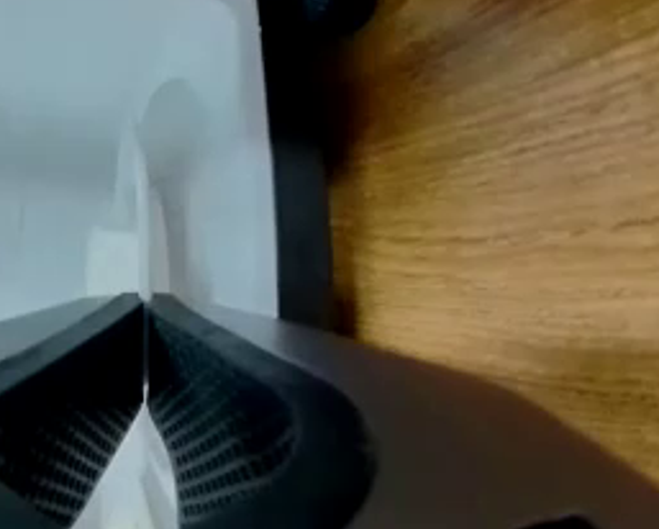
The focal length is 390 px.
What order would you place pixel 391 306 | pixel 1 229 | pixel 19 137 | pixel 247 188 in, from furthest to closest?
pixel 1 229
pixel 19 137
pixel 391 306
pixel 247 188

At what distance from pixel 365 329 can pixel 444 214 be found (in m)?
0.05

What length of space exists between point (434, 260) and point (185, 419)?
85 mm

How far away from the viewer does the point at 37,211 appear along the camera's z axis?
237 mm

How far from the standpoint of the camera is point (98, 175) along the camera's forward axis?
256mm

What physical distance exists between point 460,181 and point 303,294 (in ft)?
0.19

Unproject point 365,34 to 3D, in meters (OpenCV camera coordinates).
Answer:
(0.020, -0.085, 0.140)

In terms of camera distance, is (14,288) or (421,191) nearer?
(421,191)

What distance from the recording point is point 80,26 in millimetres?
102

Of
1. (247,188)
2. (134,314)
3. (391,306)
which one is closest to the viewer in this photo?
(134,314)

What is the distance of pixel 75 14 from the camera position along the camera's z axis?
0.10 m

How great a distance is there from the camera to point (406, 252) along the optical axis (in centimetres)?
14.2

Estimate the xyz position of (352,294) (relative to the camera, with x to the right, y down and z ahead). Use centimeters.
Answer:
(0.9, 1.1, 16.4)

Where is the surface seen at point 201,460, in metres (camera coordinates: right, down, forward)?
(-0.029, 0.053, 0.102)

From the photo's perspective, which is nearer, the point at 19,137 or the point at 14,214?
the point at 19,137

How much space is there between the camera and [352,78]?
150 mm

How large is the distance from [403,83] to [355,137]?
3.0 centimetres

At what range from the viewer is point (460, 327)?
128 millimetres

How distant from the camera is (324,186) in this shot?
141mm

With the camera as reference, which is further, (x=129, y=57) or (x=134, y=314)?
(x=129, y=57)

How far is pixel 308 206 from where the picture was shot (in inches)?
5.35

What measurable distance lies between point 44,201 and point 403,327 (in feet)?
0.84

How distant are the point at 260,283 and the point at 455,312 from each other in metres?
0.06
